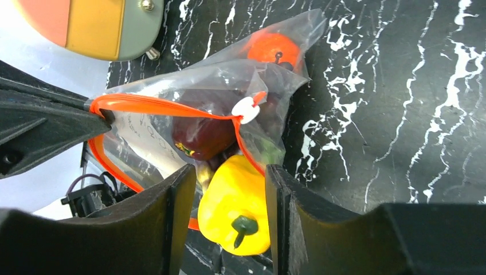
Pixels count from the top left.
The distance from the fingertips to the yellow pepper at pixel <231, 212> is 6.2 cm.
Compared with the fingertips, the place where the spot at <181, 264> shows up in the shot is lower.
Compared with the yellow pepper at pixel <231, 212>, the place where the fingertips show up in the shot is higher.
